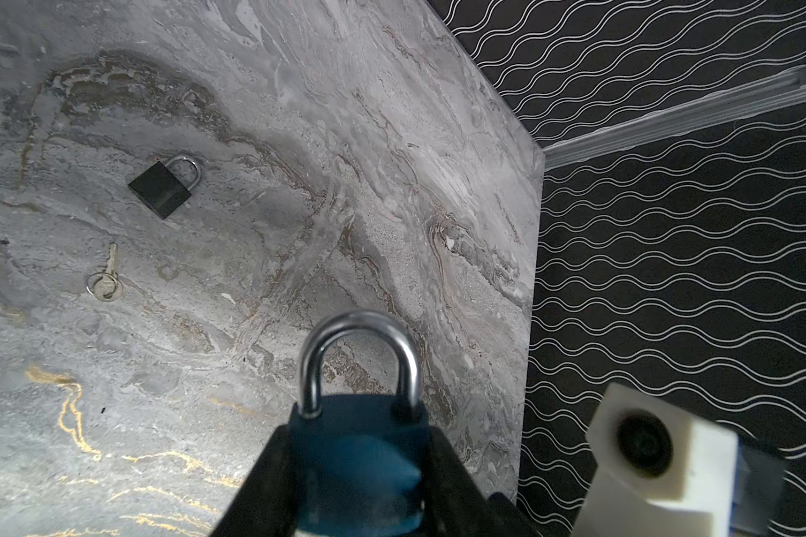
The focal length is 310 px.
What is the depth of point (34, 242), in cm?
20.4
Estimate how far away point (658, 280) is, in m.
0.543
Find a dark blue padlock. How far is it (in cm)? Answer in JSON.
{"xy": [357, 436], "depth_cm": 7.9}
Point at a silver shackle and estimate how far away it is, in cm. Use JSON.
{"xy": [370, 321], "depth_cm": 8.0}
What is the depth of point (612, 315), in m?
0.578
